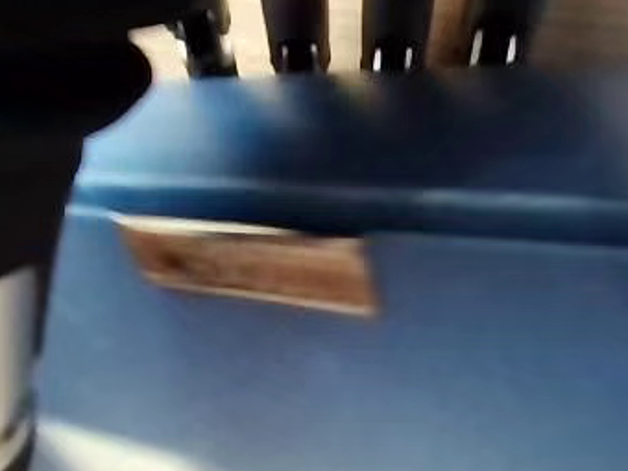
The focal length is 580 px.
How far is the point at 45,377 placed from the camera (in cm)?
14.9

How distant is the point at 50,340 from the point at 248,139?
7.5 cm

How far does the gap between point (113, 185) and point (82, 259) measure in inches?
0.71

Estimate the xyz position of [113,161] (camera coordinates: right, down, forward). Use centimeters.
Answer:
(-3.7, -1.4, 10.6)

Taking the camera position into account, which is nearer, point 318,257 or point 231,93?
point 318,257

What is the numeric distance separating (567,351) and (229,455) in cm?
8.1

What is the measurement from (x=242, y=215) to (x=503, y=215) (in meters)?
0.040

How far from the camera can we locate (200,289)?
103mm

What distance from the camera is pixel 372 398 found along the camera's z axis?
4.09 inches

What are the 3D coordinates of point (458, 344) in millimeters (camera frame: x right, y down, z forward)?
(22, 17, 90)

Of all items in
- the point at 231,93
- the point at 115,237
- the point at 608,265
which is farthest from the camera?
the point at 231,93

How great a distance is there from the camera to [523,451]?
0.099 meters

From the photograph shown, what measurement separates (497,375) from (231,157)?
0.183 feet

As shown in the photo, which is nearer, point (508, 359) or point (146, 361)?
point (508, 359)

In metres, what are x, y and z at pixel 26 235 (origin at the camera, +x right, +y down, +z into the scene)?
(-0.036, 0.000, 0.072)

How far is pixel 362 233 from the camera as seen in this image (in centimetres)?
8.4

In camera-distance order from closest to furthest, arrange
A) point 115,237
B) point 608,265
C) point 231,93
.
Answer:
point 608,265
point 115,237
point 231,93

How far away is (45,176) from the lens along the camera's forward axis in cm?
6.6

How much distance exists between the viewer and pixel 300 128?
4.26 inches

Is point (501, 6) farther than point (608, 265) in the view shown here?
Yes

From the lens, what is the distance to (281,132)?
108 millimetres

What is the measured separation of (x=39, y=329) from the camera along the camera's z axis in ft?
0.321

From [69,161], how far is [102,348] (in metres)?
0.072
